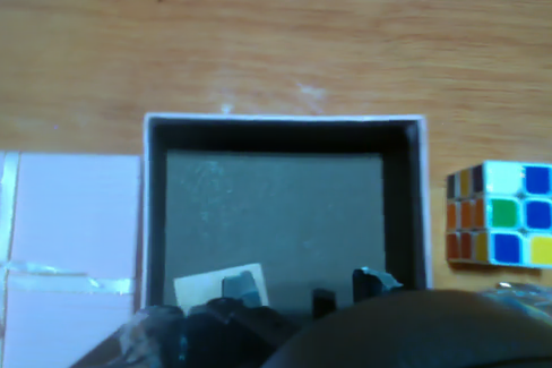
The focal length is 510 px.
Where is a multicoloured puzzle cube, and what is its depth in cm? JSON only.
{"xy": [508, 197], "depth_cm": 27.4}
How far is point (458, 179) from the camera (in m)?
0.312
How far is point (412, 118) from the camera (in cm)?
26.4
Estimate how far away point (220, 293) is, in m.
0.275
